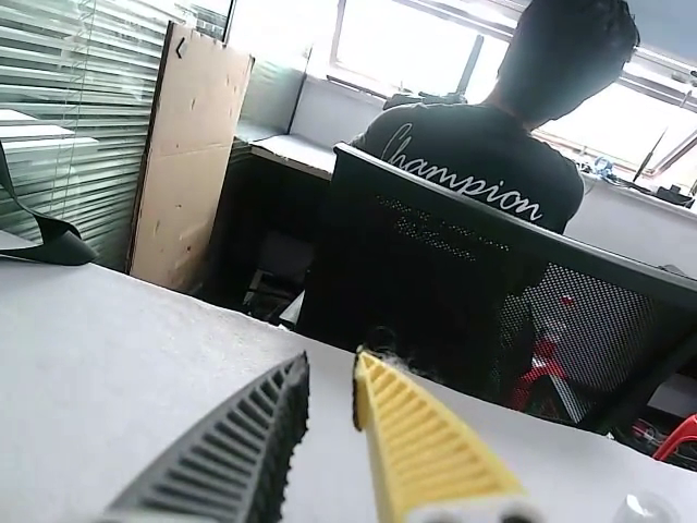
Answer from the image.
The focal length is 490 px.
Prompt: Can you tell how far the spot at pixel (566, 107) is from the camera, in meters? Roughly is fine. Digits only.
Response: 0.88

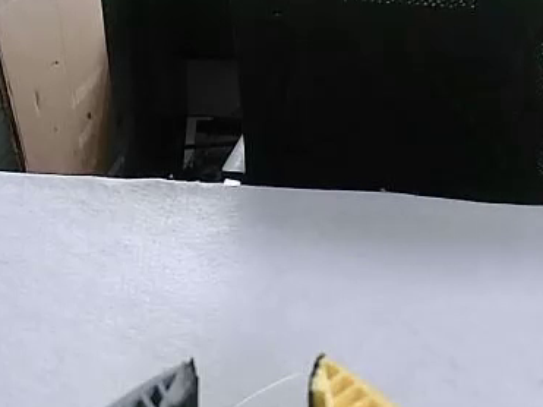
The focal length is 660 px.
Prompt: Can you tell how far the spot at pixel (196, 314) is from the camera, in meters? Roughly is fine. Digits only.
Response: 0.38

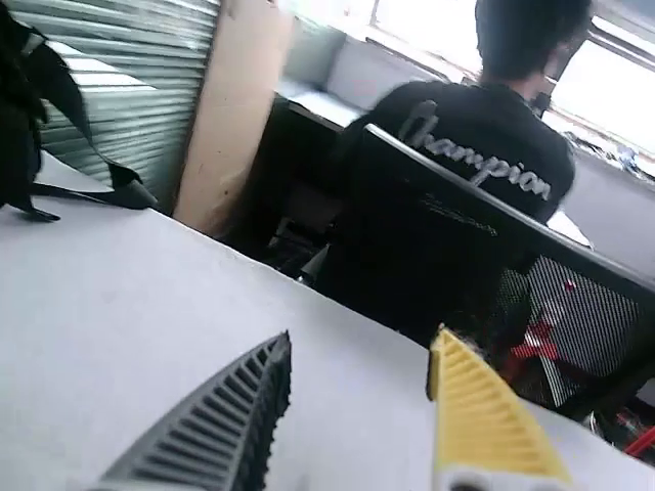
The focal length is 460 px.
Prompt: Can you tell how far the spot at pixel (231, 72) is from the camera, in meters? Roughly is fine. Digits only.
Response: 1.15

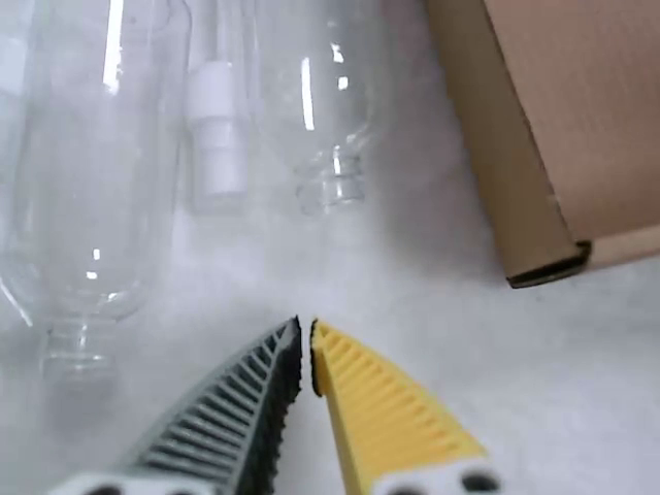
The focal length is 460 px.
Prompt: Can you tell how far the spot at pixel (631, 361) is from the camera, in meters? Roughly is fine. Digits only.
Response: 0.14

